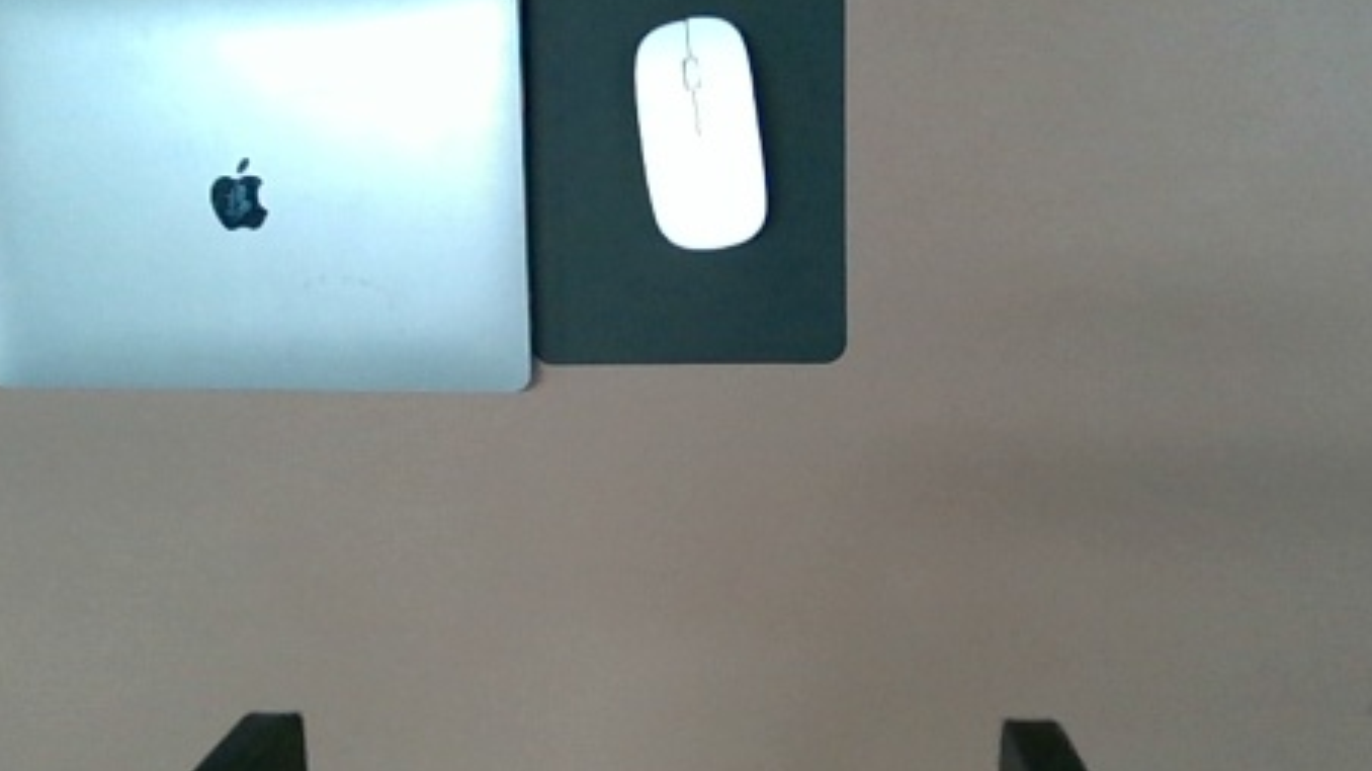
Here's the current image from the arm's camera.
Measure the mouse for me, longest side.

112mm

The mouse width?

56mm

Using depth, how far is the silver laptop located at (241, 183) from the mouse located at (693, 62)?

244mm

